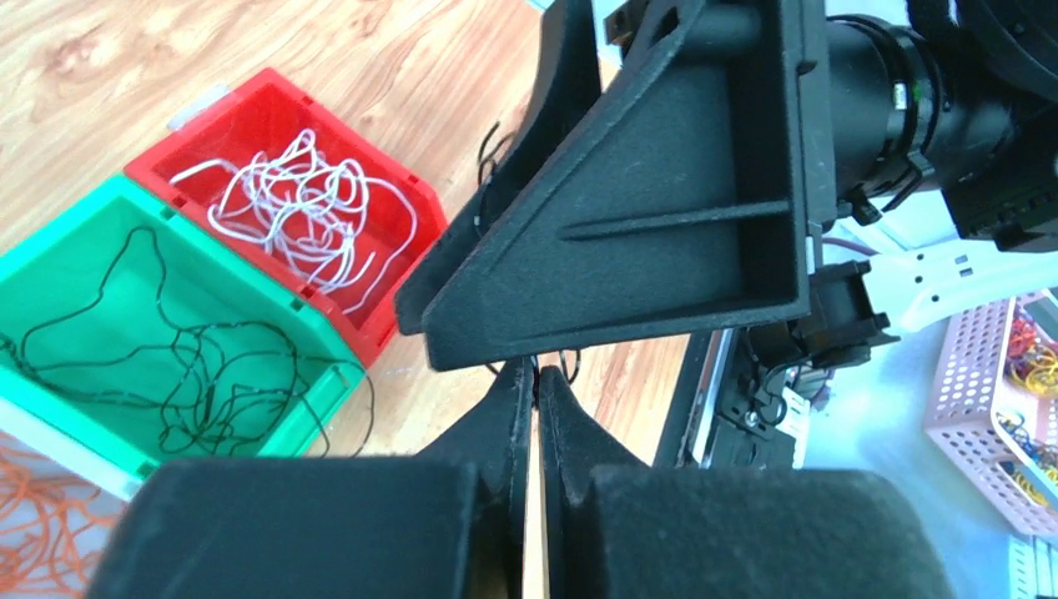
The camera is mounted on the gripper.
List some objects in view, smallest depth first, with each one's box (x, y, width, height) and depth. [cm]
1. green plastic bin: [0, 176, 363, 304]; 34.5 cm
2. black string: [0, 226, 376, 229]; 35.1 cm
3. white string: [170, 130, 248, 183]; 35.4 cm
4. red plastic bin: [125, 69, 320, 297]; 37.4 cm
5. pink plastic basket: [923, 296, 135, 241]; 63.1 cm

